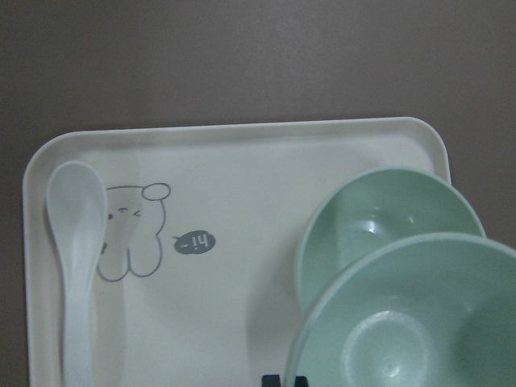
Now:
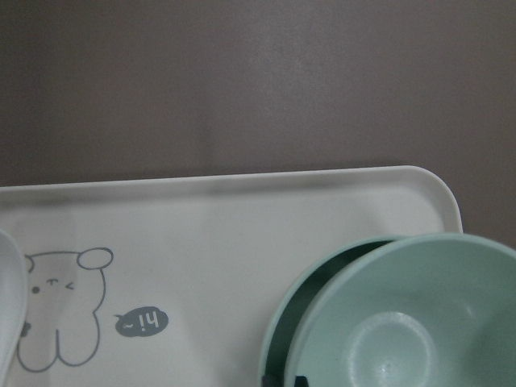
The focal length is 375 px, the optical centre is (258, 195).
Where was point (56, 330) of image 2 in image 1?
[127, 248]
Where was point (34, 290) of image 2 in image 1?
[109, 217]
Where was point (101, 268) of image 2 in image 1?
[161, 200]
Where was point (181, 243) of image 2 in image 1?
[224, 180]
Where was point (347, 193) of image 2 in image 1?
[357, 140]
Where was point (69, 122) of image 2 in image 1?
[128, 78]
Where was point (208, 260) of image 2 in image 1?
[246, 193]
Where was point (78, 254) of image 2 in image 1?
[142, 188]
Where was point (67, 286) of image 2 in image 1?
[134, 214]
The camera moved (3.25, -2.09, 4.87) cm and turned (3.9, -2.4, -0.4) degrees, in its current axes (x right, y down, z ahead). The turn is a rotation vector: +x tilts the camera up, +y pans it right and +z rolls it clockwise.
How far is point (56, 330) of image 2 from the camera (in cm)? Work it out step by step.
In image 1: (127, 248)
Lens distortion: small
Corrected for the turn = (127, 248) rotated by (-3.9, 2.4, 0.4) degrees = (142, 273)
Parallax in x = 142 - 56 = 86 px
Pixels from centre = 142 - 258 = -116 px
Depth = (focal length * move right - pixels from centre * move ahead) / parallax = (375 * 3.25 - (-116) * 4.87) / 86 = (1218.75 - (-564.92)) / 86 = 1783.67 / 86 = 20.7 cm
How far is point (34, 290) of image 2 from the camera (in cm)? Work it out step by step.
In image 1: (109, 217)
Lens distortion: small
Corrected for the turn = (109, 217) rotated by (-3.9, 2.4, 0.4) degrees = (126, 241)
Parallax in x = 126 - 34 = 92 px
Pixels from centre = 126 - 258 = -132 px
Depth = (focal length * move right - pixels from centre * move ahead) / parallax = (375 * 3.25 - (-132) * 4.87) / 92 = (1218.75 - (-642.84)) / 92 = 1861.59 / 92 = 20.2 cm
